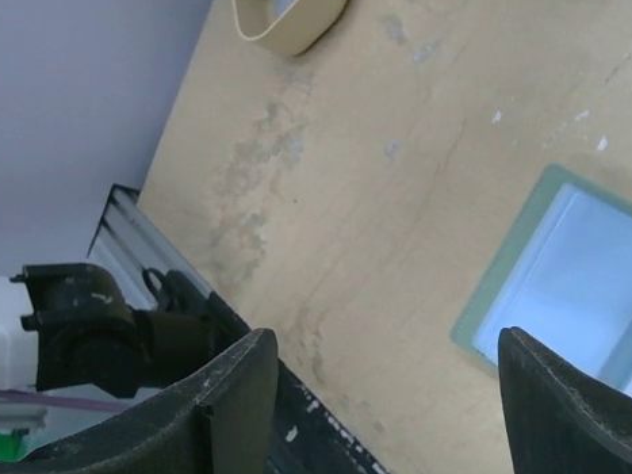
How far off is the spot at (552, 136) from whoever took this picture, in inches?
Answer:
Approximately 12.5 in.
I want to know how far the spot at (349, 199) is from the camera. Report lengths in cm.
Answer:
Approximately 43.2 cm.
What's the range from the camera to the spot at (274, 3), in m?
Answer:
Approximately 0.524 m.
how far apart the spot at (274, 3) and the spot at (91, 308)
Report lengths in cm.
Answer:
Approximately 29.3 cm.
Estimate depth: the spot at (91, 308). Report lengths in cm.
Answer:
Approximately 42.1 cm.
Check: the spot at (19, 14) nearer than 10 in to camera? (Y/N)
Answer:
N.
